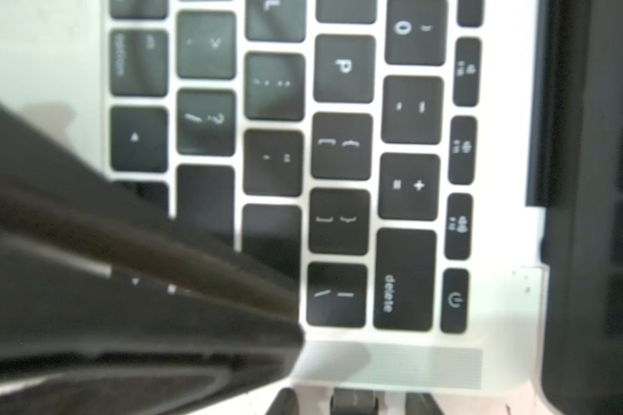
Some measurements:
What's the 3D distance the wireless mouse receiver near (354, 410) to the laptop near (507, 320)?
=> About 2.0 inches, straight-line.
How long would the delete key be if I held it up to a ruler?
=> 1.0 inches end to end.
Measure the width of the delete key from the image.
=> Just about 0.6 inches.
What distance separates the delete key from the camera?
=> Close to 3.4 inches.
